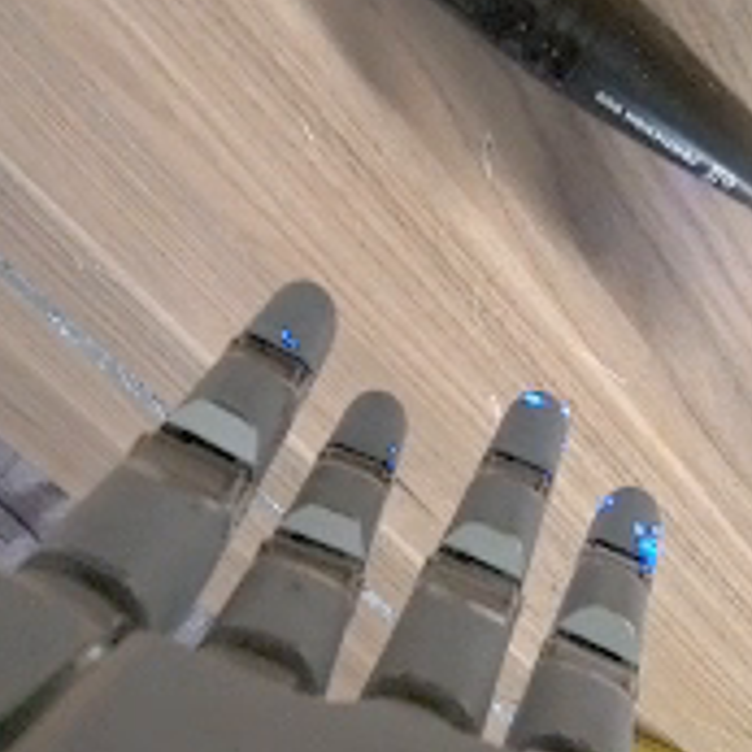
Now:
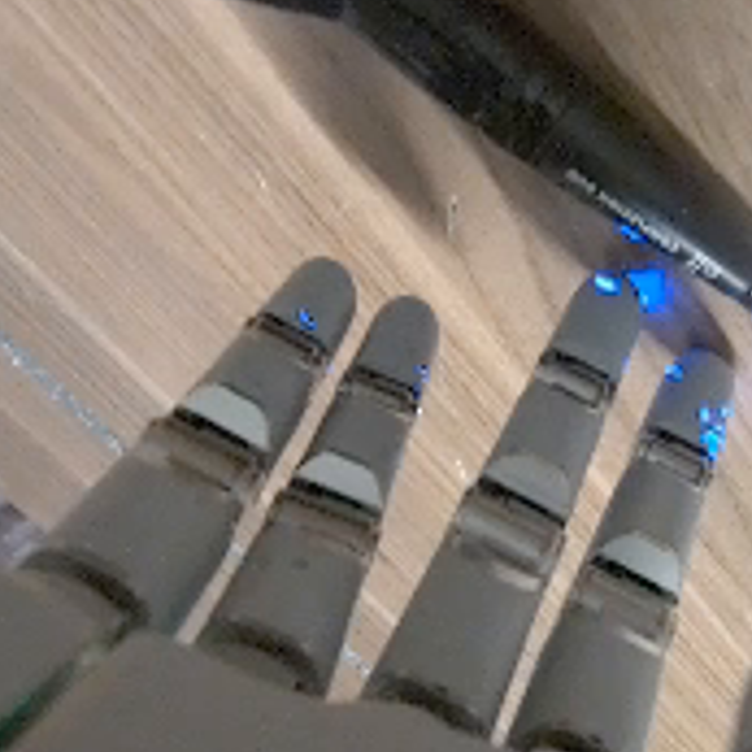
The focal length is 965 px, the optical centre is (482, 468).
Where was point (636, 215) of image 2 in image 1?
[659, 132]
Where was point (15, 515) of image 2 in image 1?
[56, 493]
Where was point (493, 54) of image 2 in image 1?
out of view
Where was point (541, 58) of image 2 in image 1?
out of view
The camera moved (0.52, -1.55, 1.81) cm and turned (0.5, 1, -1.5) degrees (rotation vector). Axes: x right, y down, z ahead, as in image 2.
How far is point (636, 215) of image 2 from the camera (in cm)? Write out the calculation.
Same point in image 1: (659, 132)
Lens distortion: small, but non-square pixels can throw off triangulation
Estimated depth ≈ 15.5 cm
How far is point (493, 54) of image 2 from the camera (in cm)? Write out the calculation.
Same point in image 1: out of view, so can't triangulate
Estimated depth ≈ 14.7 cm
